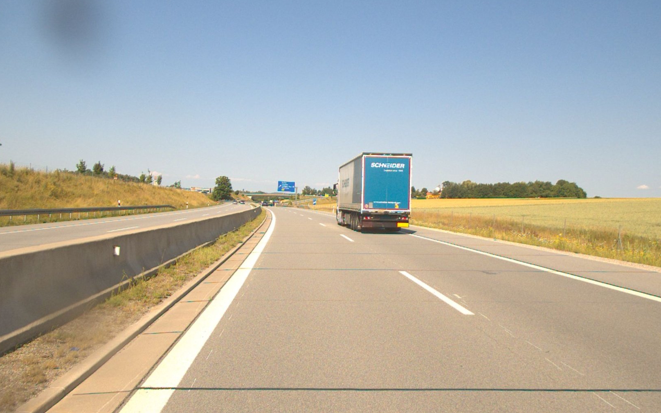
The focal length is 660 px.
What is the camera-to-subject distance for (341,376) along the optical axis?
5869mm

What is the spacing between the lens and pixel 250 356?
6.58m

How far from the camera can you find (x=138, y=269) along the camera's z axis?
459 inches

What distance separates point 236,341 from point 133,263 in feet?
16.3

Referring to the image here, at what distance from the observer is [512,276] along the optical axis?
14.3 metres

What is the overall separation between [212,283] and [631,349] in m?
7.89

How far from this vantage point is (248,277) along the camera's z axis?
535 inches

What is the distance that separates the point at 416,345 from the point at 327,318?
1911 millimetres

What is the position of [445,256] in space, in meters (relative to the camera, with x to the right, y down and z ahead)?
(3.35, 1.39, 19.36)

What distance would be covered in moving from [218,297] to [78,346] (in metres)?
4.03

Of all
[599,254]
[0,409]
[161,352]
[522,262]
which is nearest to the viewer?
[0,409]

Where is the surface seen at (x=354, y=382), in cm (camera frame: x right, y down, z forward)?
(21, 144, 569)

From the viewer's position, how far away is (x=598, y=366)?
6.39 m

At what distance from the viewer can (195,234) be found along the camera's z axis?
1946 cm

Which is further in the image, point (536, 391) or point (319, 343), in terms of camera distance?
point (319, 343)

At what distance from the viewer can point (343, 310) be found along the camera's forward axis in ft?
31.4

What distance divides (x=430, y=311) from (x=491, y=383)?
12.8 feet

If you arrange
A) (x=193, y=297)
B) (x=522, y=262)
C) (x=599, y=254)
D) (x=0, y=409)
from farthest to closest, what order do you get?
(x=599, y=254)
(x=522, y=262)
(x=193, y=297)
(x=0, y=409)

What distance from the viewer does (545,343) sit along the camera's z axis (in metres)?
7.42

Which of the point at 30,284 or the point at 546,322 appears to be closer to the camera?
the point at 30,284

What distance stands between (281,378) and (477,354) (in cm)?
223

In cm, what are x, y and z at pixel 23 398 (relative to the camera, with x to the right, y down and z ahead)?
(-236, 140, 502)

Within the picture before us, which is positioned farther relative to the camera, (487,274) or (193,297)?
(487,274)
